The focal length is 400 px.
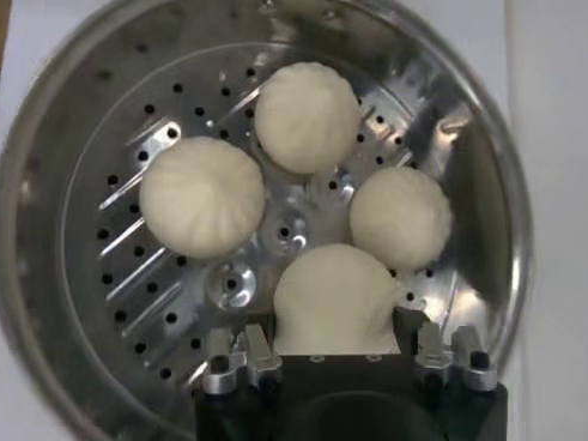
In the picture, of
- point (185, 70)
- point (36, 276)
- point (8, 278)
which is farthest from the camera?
point (185, 70)

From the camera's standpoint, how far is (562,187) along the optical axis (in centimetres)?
50.1

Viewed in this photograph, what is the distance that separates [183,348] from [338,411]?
0.154 meters

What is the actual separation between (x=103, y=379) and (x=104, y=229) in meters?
0.091

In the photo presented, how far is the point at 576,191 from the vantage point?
504mm

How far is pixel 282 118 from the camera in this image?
0.251 meters

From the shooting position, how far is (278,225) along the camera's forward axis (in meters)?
0.282

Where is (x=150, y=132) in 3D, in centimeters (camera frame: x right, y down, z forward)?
(-9.7, -6.0, 27.4)

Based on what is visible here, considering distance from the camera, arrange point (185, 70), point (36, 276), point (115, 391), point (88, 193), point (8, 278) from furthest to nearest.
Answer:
point (185, 70)
point (88, 193)
point (115, 391)
point (36, 276)
point (8, 278)

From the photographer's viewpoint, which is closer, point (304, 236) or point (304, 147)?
point (304, 147)

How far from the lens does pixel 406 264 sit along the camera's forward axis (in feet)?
0.852

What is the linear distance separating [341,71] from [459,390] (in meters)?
0.241

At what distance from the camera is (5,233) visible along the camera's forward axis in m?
0.184

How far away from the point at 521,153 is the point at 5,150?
1.734 ft

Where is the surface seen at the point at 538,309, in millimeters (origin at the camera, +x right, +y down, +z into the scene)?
(303, 110, 466)

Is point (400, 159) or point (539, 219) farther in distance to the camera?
point (539, 219)

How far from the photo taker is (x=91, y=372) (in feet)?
0.745

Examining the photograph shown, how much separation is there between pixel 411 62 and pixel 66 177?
0.238 meters

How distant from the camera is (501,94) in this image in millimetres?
511

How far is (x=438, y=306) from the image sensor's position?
11.13 inches

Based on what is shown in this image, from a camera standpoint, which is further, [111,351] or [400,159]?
[400,159]

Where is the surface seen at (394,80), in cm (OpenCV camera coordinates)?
(7.6, -10.4, 29.2)
